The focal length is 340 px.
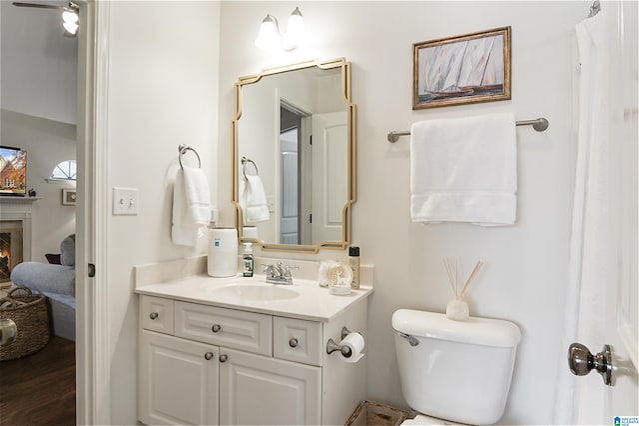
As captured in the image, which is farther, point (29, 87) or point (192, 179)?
point (29, 87)

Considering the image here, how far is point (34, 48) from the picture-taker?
354cm

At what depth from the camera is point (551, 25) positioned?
1296 mm

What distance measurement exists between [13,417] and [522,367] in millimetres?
2419

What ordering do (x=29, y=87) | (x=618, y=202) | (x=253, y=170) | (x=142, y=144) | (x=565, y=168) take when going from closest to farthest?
(x=618, y=202), (x=565, y=168), (x=142, y=144), (x=253, y=170), (x=29, y=87)

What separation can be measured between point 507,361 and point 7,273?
210 inches

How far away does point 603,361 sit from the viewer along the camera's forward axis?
1.90 ft

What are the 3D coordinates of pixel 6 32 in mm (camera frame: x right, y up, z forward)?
(-2913, 1677, 3168)

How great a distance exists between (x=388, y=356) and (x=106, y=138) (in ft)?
4.95

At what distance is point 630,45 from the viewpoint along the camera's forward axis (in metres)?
0.52

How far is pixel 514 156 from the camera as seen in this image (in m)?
1.25

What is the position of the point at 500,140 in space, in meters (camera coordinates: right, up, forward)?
(0.68, 0.27, 1.27)

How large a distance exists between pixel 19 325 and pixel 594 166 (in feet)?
11.2

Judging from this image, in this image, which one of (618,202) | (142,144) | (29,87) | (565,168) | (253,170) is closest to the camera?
(618,202)

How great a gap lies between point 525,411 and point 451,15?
5.35 ft

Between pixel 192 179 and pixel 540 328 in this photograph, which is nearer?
pixel 540 328

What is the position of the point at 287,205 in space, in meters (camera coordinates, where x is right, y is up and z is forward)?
(-0.17, 0.04, 1.77)

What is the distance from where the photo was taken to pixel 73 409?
1.84 m

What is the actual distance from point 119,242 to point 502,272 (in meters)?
1.57

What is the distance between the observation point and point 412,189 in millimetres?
1381

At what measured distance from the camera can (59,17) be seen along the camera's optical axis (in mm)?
3266

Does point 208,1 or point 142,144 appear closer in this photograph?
point 142,144

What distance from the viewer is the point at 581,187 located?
1.09 m
